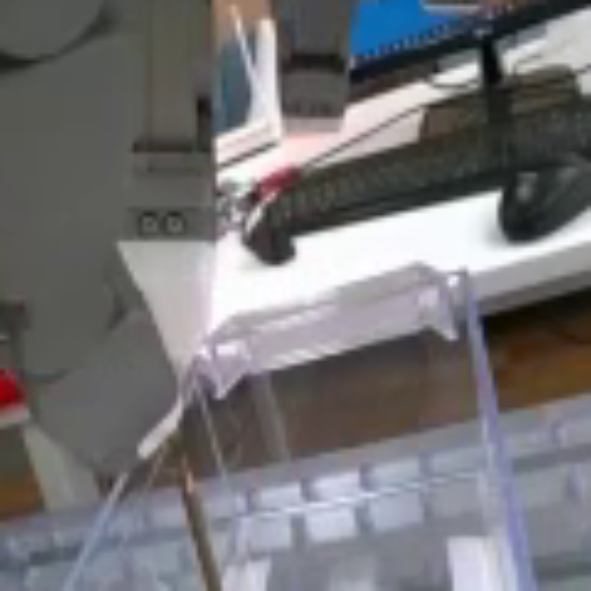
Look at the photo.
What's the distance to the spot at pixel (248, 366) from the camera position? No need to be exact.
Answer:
27 centimetres.
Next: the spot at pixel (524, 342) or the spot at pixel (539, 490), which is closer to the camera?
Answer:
The spot at pixel (539, 490).
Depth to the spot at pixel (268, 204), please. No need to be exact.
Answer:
85 centimetres.
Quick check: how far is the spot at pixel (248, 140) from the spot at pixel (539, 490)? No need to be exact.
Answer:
106 centimetres.
